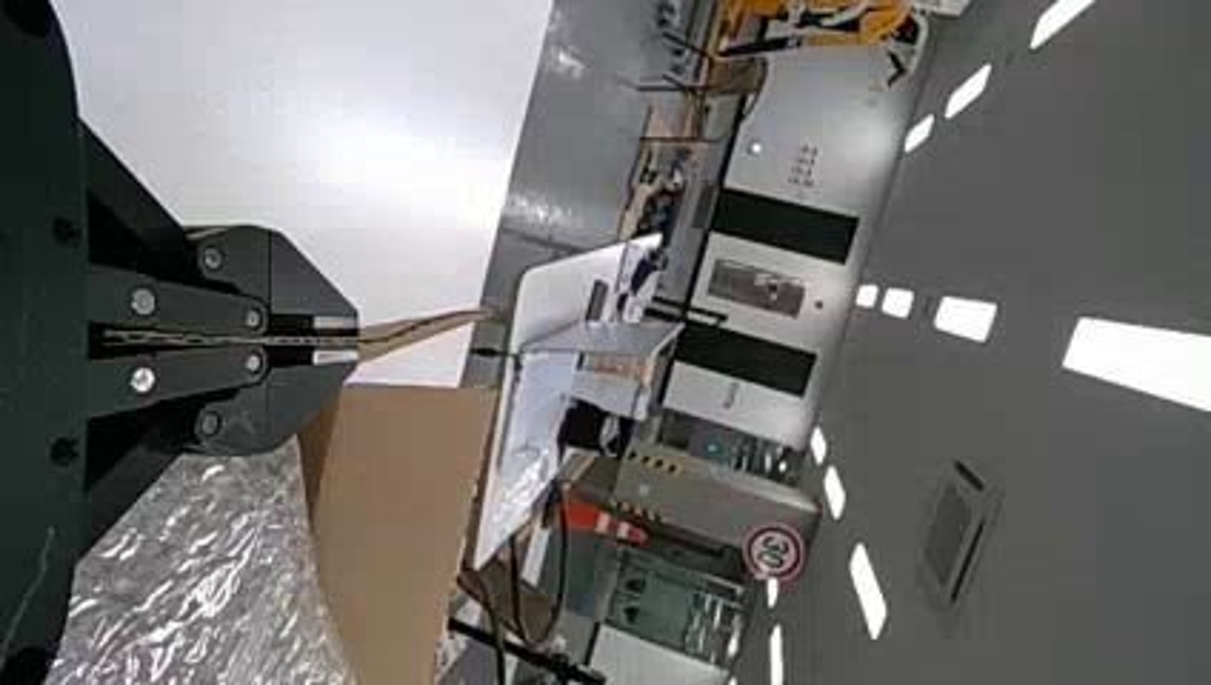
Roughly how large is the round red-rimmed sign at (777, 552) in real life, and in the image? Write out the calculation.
Real size ≈ 45.8 cm
Endpoints: (744, 552), (804, 552)
Size in the image = 804 - 744 = 60 px
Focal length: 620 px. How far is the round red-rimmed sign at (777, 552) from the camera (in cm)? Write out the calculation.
Distance from the camera = focal length × real size / size in the image = 620 × 45.8 / 60 = 473.3 cm
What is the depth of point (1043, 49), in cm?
493.9
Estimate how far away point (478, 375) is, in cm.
280.0
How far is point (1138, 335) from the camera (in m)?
2.662
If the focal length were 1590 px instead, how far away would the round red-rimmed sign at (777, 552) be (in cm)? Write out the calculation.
Distance from the camera = focal length × real size / size in the image = 1590 × 45.8 / 60 = 1213.7 cm
